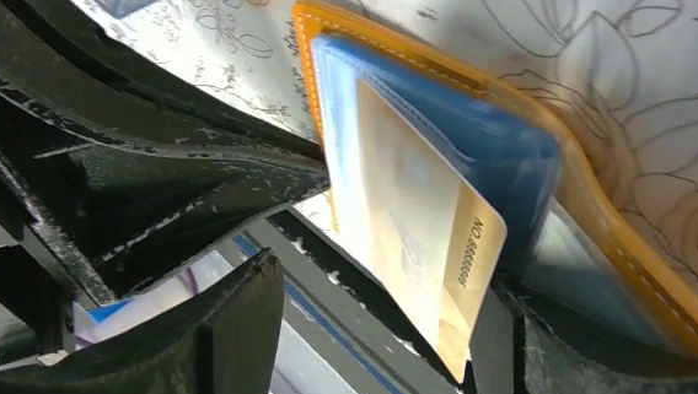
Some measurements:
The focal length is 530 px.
Prompt: distance from camera to the point at <109, 111>? (in m) No need to be exact. Answer in JSON.
Response: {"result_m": 0.12}

Prompt: Tell me: the point at <259, 349> or the point at <369, 319>, which is nearer the camera? Answer in JSON.
Response: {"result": "point at <259, 349>"}

Prompt: How far into the scene is the point at <590, 147>, counting from the camera? (in m) No need to be exact. Answer in JSON.
Response: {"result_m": 0.10}

Prompt: The point at <10, 203> is how far from the camera? (in m) No need to be exact. Answer in JSON.
Response: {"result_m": 0.12}

Prompt: please estimate depth for the point at <184, 377>
(in m) No need to be exact. Answer in JSON.
Response: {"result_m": 0.08}

